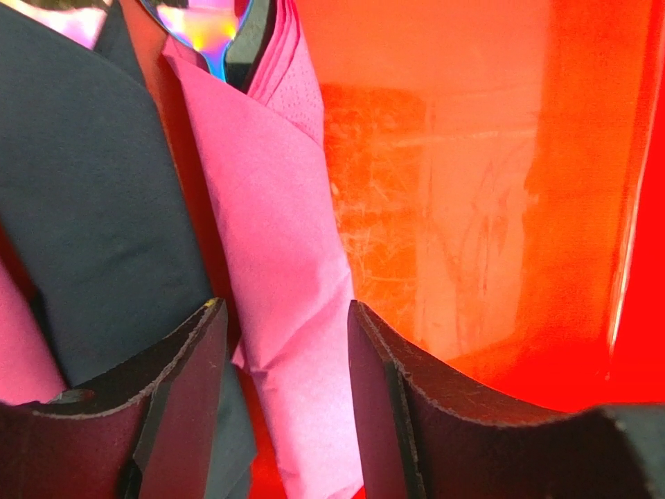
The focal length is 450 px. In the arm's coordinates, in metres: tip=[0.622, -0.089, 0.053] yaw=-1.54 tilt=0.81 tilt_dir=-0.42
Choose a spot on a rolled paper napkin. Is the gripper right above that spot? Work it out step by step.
Rolled paper napkin: at (277, 208)
Going straight down, the gripper lands at: (284, 309)
Offset right in the picture ~ -0.003 m
Offset up in the picture ~ 0.034 m
Picture right, in the arm's axes = (cos(yaw), sin(yaw)) = (cos(-1.54), sin(-1.54)) = (0.031, -1.000)
Picture up, in the arm's axes = (-sin(yaw), cos(yaw)) = (1.000, 0.031)
Move = offset right * picture right + offset up * picture up = -0.003 * (0.031, -1.000) + 0.034 * (1.000, 0.031) = (0.034, 0.004) m
New position = tip + move = (0.622, -0.089) + (0.034, 0.004) = (0.656, -0.085) m
Distance to move = sqrt(0.034**2 + 0.004**2) = 0.034 m
Lined up (within 0.02 m)? 0.034 >= 0.02, so no
